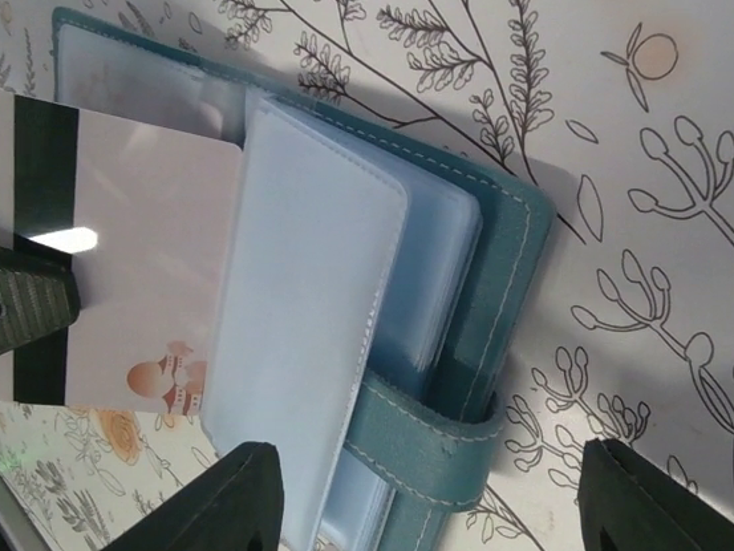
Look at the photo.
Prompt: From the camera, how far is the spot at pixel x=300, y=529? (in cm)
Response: 13.5

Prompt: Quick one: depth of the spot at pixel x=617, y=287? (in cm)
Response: 9.5

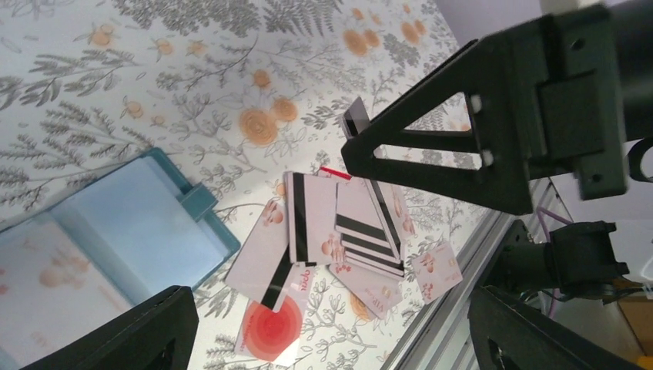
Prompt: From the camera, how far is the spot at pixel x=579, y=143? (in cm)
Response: 11.1

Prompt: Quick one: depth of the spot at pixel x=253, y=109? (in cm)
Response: 32.8

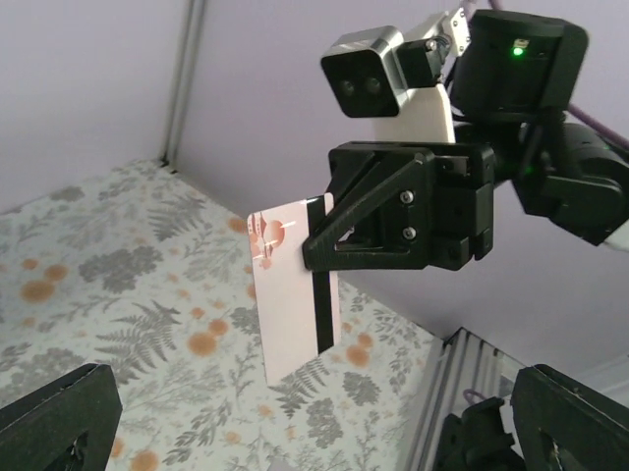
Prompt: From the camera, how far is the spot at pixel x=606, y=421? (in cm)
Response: 6.7

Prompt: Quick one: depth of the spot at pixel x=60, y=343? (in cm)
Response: 53.9

